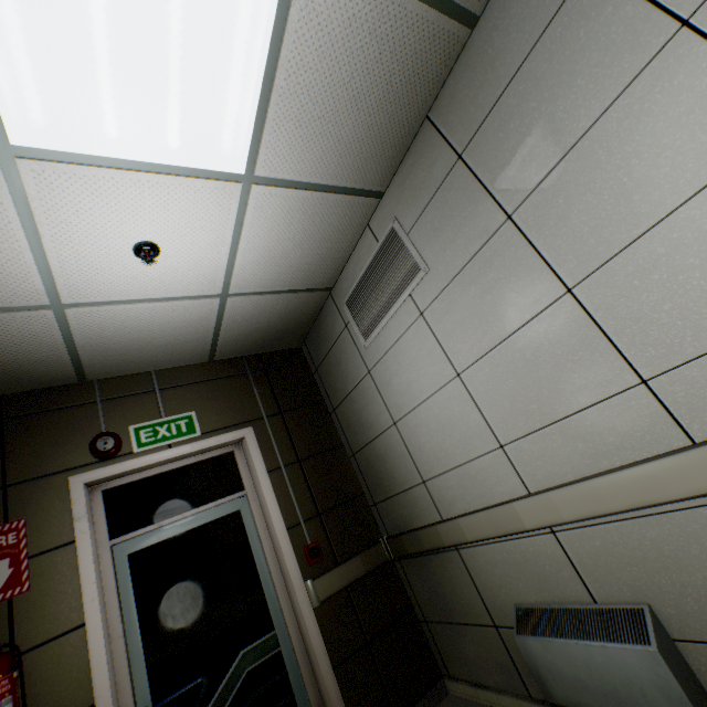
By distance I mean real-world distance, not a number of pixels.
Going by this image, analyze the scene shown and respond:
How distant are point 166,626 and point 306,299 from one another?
266 cm

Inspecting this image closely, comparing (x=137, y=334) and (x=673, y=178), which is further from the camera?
(x=137, y=334)

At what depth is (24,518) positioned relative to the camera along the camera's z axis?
2.33 m

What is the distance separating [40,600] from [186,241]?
7.80 feet

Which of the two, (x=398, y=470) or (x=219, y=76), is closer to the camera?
(x=219, y=76)

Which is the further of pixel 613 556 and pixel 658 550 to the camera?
pixel 613 556

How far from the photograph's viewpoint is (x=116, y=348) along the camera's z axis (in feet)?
8.91

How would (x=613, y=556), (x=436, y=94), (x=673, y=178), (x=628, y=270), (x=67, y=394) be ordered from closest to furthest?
(x=673, y=178) → (x=628, y=270) → (x=613, y=556) → (x=436, y=94) → (x=67, y=394)

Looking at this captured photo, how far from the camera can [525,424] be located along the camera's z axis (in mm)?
1919

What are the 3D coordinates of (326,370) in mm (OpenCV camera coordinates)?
(-279, 176, 3639)

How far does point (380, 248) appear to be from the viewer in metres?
2.63

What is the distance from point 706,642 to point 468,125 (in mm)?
2574

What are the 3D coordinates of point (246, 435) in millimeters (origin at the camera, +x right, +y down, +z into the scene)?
(-967, 747, 3207)

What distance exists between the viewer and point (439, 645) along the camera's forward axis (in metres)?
2.83

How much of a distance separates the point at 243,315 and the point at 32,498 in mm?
1914

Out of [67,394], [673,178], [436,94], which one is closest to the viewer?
[673,178]

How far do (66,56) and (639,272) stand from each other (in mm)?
2301

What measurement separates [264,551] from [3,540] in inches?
66.5

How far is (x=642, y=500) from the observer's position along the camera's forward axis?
1487mm

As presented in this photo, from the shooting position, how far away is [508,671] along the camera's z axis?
89.9 inches

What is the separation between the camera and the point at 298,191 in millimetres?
2189

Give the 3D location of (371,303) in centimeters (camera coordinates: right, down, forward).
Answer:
(15, -40, 282)

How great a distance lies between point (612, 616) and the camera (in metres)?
1.65
